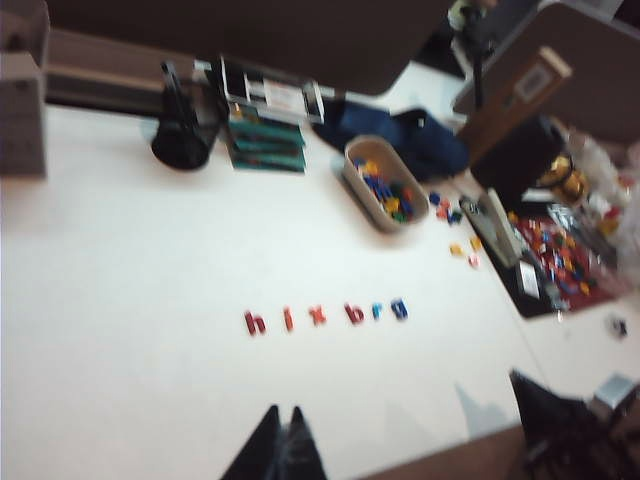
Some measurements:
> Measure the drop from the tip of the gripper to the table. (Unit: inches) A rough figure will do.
The drop is 17 in.
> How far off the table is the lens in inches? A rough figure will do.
It's 21 in up.
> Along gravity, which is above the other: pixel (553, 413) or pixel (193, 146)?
Pixel (553, 413) is higher.
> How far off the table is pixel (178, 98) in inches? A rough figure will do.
It's 4 in up.
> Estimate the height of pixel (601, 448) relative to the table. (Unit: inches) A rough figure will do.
It's 7 in up.
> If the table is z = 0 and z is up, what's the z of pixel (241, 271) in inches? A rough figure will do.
It's 0 in up.
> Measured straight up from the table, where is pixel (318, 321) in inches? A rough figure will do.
Its height is 0 in.
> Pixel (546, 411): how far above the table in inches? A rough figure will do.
It's 6 in up.
